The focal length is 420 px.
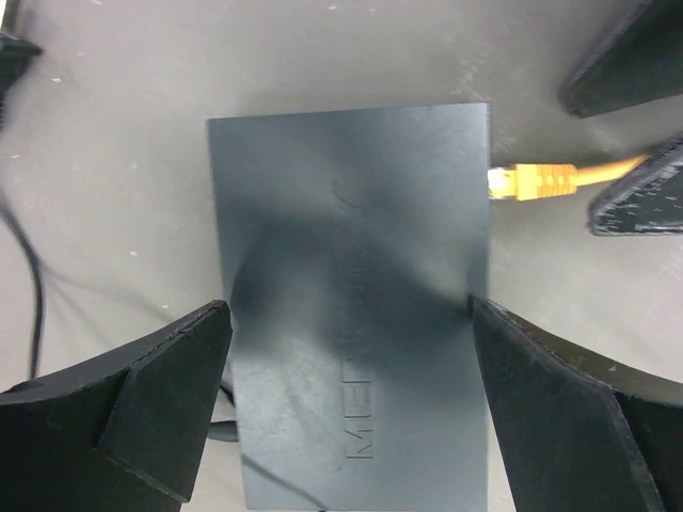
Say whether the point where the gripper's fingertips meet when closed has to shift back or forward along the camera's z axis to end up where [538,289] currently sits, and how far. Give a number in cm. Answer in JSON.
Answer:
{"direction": "forward", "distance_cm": 2.5}

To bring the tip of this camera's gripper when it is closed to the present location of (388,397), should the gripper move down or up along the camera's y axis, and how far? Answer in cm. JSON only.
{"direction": "down", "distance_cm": 3.5}

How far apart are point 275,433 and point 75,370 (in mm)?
96

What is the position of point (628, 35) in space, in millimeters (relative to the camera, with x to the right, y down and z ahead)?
(92, -72, 135)

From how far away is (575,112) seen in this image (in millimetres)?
158

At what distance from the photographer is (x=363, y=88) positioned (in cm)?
16.6

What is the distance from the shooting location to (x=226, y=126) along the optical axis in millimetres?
147

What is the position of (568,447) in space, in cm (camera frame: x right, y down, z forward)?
(4.4, 3.8, 8.3)

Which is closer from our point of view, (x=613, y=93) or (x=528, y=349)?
(x=528, y=349)

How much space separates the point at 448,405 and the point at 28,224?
0.658 feet

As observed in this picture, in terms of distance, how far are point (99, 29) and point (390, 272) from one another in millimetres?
156

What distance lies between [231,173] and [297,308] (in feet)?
0.180

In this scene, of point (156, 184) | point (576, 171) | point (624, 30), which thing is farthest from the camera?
point (156, 184)

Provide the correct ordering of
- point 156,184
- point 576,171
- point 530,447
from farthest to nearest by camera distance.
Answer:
point 156,184, point 576,171, point 530,447

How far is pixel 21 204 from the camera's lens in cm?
18.7

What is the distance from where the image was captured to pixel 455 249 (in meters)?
0.148

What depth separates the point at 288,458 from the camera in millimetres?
166

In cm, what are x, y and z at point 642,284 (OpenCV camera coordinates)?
(12.2, 1.1, 16.9)

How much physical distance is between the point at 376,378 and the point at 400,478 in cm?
4.4

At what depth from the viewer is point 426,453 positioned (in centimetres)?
16.2

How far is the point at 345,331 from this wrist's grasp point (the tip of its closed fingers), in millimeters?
11

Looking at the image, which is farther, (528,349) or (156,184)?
(156,184)

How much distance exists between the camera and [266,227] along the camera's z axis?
0.498ft

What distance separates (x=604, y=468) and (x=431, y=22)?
15.5 centimetres

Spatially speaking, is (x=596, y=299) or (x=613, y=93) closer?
(x=613, y=93)

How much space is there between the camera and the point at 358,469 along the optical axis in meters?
0.165

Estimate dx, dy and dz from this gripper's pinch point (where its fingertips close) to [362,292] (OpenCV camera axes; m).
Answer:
(0.005, -0.006, 0.004)
